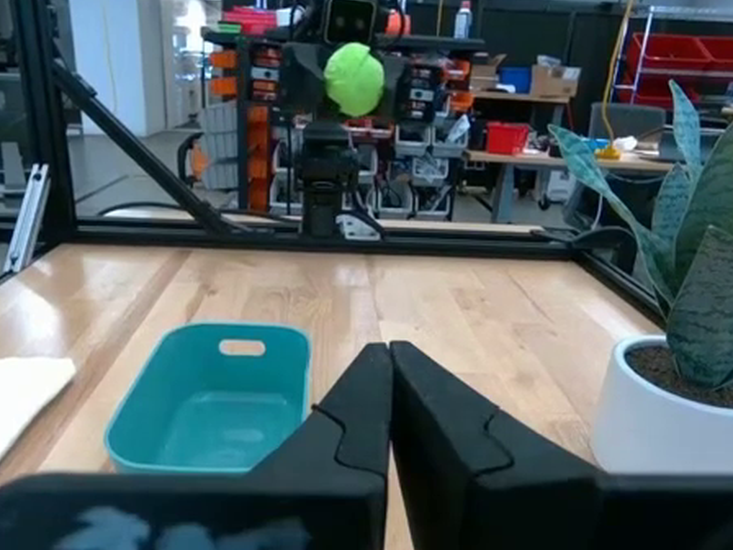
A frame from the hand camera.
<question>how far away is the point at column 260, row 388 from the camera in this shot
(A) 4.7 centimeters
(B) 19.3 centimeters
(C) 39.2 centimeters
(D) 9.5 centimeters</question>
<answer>C</answer>
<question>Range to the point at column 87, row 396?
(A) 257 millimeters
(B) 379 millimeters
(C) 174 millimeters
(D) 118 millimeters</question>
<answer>B</answer>
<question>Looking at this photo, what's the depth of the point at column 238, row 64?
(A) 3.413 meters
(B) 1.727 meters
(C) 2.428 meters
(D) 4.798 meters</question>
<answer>C</answer>
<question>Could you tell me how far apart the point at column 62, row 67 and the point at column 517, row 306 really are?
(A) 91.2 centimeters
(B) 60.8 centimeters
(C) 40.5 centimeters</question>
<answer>B</answer>
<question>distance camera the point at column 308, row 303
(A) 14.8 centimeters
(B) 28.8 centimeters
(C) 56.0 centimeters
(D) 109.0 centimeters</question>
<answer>C</answer>
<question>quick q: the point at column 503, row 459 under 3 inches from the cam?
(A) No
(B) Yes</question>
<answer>B</answer>
